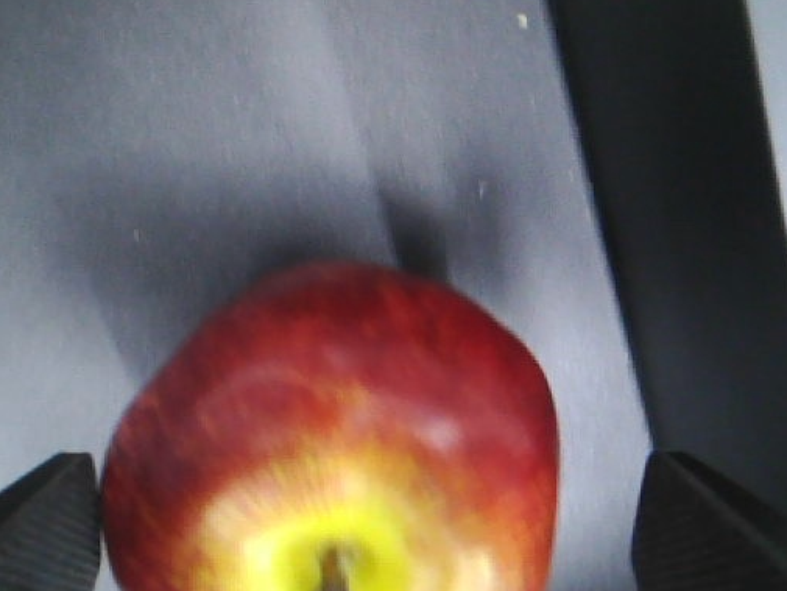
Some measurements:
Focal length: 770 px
Estimate how far the apple at (331, 490) sits to the left or right of the gripper tips. I need it in centimetres.
=> left 0.7
In its own camera frame, must the tool tip rise or drop to point straight at the apple at (331, 490)?
=> up
